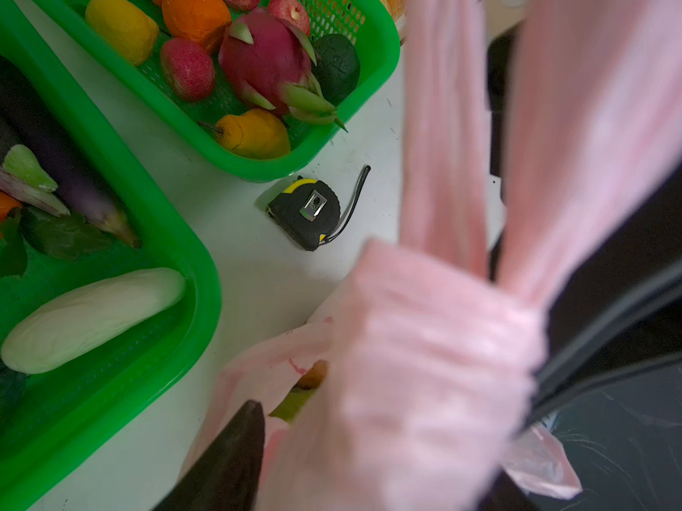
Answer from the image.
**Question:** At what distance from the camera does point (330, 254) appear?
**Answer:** Approximately 34.9 centimetres.

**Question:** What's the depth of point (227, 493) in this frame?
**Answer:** Approximately 6.8 centimetres.

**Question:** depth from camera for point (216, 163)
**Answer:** Approximately 24.2 centimetres.

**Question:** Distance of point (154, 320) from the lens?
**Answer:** Approximately 28.3 centimetres.

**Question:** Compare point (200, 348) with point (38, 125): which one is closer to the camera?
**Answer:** Point (200, 348).

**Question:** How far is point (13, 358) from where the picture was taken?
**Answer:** Approximately 22.1 centimetres.

